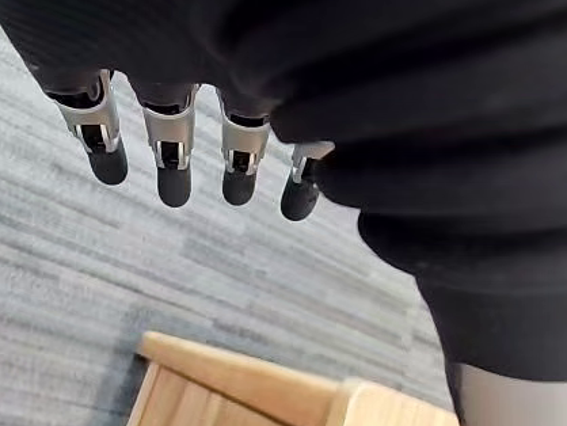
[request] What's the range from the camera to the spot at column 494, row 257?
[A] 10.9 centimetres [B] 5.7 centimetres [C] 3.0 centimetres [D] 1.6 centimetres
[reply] [B]
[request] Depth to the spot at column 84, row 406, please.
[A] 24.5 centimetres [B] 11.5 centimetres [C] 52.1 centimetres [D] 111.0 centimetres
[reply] [C]
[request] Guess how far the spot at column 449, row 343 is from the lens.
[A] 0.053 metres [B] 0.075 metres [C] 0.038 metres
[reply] [B]
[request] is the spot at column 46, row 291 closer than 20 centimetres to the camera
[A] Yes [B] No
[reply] [B]
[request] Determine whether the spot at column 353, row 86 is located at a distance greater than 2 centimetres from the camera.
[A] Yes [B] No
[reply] [A]
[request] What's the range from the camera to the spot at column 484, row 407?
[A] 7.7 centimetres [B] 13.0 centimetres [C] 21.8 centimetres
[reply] [A]
